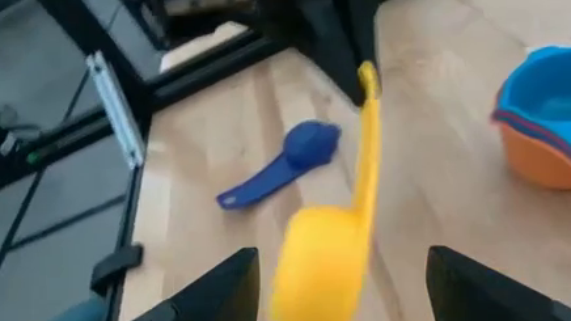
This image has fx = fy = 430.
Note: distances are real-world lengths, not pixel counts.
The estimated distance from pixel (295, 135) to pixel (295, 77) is 13.9 cm.
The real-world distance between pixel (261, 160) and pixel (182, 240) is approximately 10.8 cm.
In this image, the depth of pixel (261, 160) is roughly 42.7 cm.
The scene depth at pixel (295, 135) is 39.6 cm.
